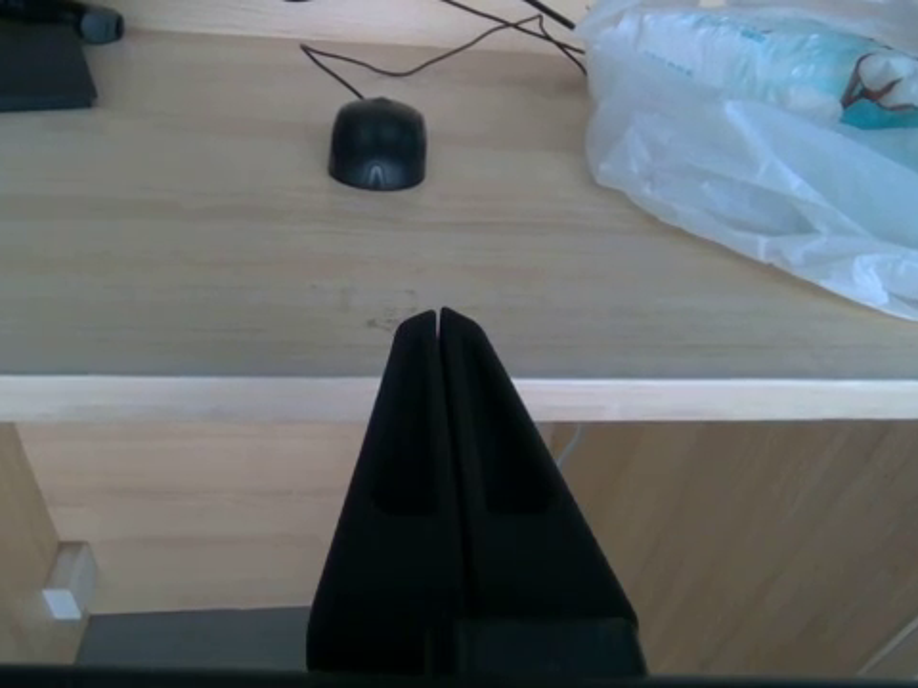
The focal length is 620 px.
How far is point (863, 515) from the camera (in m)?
0.41
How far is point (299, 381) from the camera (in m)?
0.22
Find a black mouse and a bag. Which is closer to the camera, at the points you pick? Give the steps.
Black mouse: at (379, 142), depth ≈ 33.1 cm
Bag: at (859, 207), depth ≈ 26.5 cm
Depths: 26.5 < 33.1
Closer: bag
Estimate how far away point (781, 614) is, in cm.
49.1
